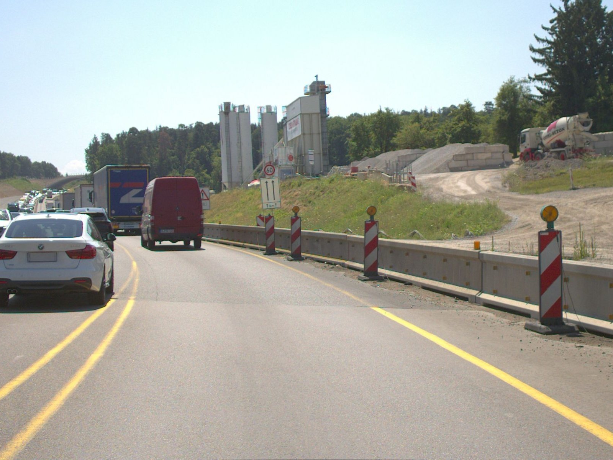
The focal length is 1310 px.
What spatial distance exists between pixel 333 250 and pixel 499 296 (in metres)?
15.9

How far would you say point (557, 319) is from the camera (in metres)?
15.5

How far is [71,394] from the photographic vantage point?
10963mm

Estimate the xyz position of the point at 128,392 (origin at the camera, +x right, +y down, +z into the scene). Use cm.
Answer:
(-151, 137, 1114)

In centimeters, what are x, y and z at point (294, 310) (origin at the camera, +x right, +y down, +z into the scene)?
(-18, 120, 1956)

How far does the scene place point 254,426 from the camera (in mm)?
9232

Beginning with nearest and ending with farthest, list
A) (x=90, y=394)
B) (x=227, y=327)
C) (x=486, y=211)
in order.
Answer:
(x=90, y=394) < (x=227, y=327) < (x=486, y=211)

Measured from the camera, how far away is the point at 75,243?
19.6m

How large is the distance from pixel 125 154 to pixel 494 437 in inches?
2732

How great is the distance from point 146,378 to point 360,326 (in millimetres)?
5326

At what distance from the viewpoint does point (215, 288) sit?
25158mm

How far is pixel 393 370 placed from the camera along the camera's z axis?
12.3 metres

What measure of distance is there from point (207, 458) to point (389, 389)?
3210mm

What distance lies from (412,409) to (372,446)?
171 cm

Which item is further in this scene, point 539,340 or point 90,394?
point 539,340

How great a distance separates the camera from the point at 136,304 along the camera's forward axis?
21.1 m

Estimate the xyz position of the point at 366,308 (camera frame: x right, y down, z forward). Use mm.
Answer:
(898, 1163, 19633)

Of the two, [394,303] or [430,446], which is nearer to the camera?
[430,446]

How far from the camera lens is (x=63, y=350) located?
14388 mm

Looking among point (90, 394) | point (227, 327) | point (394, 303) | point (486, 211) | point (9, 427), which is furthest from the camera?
point (486, 211)

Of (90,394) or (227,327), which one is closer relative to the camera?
(90,394)

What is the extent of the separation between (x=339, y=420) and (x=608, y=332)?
21.1 ft

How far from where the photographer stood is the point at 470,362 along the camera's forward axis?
12.9 metres
